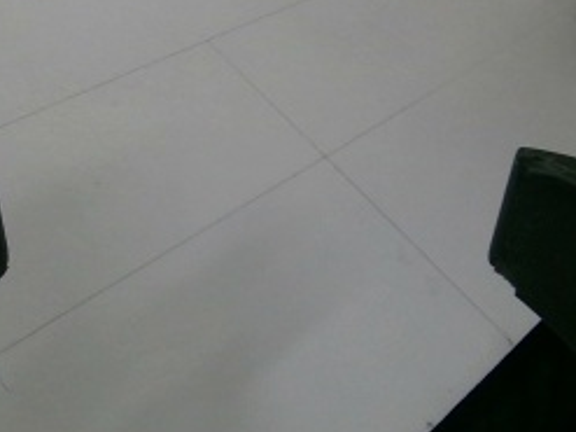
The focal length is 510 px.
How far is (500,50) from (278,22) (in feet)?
0.423

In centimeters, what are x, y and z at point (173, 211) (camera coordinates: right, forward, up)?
(-4.8, 20.6, 0.2)

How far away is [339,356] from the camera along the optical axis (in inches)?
7.50

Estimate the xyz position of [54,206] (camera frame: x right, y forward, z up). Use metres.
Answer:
(-0.095, 0.195, 0.004)

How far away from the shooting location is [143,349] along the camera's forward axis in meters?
0.174

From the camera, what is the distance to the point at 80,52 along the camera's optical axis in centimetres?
24.3

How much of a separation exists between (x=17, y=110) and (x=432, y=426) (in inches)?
8.40

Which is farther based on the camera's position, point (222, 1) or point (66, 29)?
point (222, 1)

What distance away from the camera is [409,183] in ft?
0.794

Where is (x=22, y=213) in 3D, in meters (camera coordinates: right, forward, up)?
(-0.107, 0.190, 0.001)

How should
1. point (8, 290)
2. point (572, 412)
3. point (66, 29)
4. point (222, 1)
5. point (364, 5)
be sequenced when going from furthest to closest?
point (364, 5), point (222, 1), point (66, 29), point (572, 412), point (8, 290)

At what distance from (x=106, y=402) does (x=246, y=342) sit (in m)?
0.053

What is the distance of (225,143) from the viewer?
0.758ft

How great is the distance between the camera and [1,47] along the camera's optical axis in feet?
0.766

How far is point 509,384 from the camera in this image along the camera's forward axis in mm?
201

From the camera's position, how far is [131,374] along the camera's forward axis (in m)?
0.169

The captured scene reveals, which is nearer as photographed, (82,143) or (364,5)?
(82,143)

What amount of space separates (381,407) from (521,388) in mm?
55

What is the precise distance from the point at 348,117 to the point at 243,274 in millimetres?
103

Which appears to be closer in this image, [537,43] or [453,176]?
[453,176]

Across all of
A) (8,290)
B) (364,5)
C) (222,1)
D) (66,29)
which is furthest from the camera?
(364,5)

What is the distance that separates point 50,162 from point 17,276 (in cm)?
5.4

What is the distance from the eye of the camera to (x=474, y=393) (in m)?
0.195
